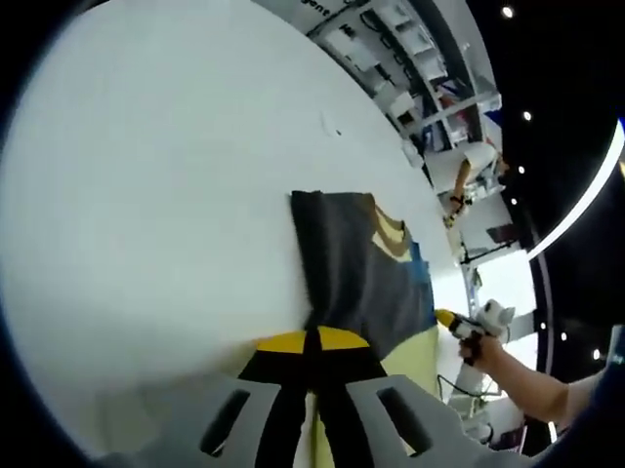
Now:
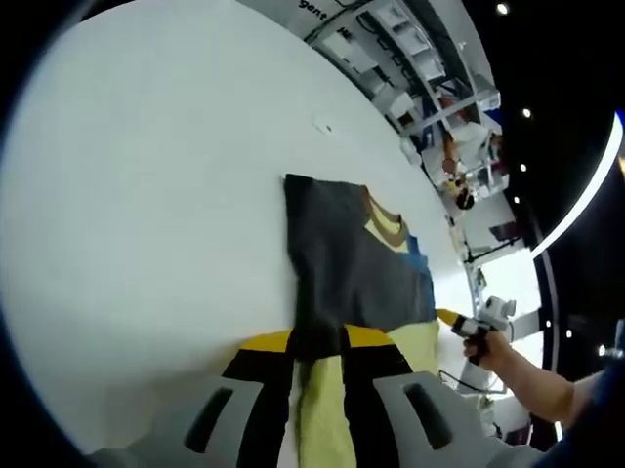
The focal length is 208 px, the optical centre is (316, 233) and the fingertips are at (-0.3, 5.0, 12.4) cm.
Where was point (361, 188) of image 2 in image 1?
[367, 197]
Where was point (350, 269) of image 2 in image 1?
[358, 283]
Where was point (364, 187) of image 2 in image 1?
[370, 195]
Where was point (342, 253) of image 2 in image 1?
[350, 267]
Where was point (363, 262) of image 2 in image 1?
[370, 276]
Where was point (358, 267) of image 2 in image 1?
[366, 281]
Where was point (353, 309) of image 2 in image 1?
[360, 320]
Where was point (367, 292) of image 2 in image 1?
[374, 303]
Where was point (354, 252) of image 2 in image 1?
[362, 267]
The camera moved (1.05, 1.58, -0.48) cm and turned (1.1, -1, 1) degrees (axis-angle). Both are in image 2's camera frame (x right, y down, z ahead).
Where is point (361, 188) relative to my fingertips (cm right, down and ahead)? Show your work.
Match in image 1: (367, 197)
Lens distortion: small
Corrected for the turn = (367, 197) rotated by (-1.1, 1, -1) degrees = (370, 200)
Shift in y = 200 - 188 = 12 px
Pixels from centre = 200 - 233 = -33 px
Depth = (focal length * move down - pixels from centre * move ahead) / shift = (208 * 1.58 - (-33) * (-0.48)) / 12 = (328.64 - 15.84) / 12 = 312.8 / 12 = 26.1 cm
Right of the camera ≈ 5.9 cm
Down from the camera ≈ -5.8 cm
Offset = (right, down, depth) - fingertips = (5.9, -5.8, 26.1) - (-0.3, 5.0, 12.4) = (6.2, -10.8, 13.7) cm
Would closing now pinch that exact spot? no
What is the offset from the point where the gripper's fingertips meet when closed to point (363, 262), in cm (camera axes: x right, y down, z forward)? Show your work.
Match in image 1: (370, 276)
Lens distortion: small
Corrected for the turn = (370, 276) rotated by (-1.1, 1, -1) degrees = (375, 279)
Shift in y = 279 - 262 = 17 px
Pixels from centre = 279 - 233 = 46 px
Depth = (focal length * move down - pixels from centre * move ahead) / shift = (208 * 1.58 - 46 * (-0.48)) / 17 = (328.64 - (-22.08)) / 17 = 350.72 / 17 = 20.6 cm
Right of the camera ≈ 4.8 cm
Down from the camera ≈ 3.0 cm
Offset = (right, down, depth) - fingertips = (4.8, 3.0, 20.6) - (-0.3, 5.0, 12.4) = (5.1, -2.0, 8.2) cm
Would closing now pinch that exact spot? no
